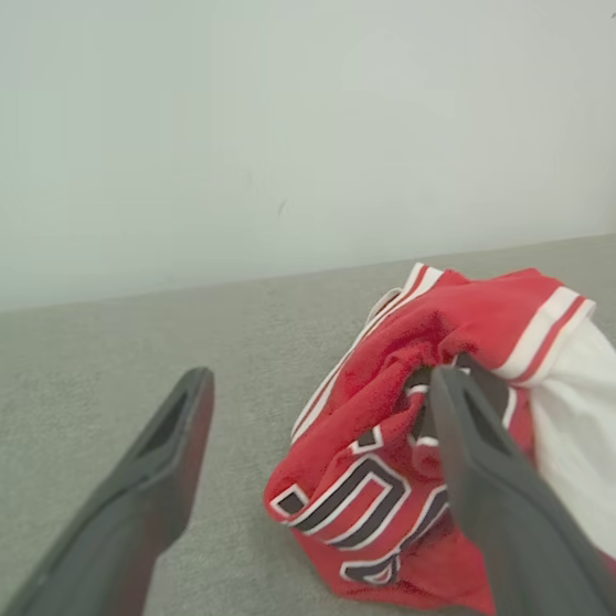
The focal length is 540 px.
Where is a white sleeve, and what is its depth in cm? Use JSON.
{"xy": [595, 414], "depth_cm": 20.1}
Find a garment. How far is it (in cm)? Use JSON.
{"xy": [354, 491], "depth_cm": 20.3}
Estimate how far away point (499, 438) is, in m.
0.086
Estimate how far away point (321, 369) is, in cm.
33.9
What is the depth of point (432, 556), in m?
0.203
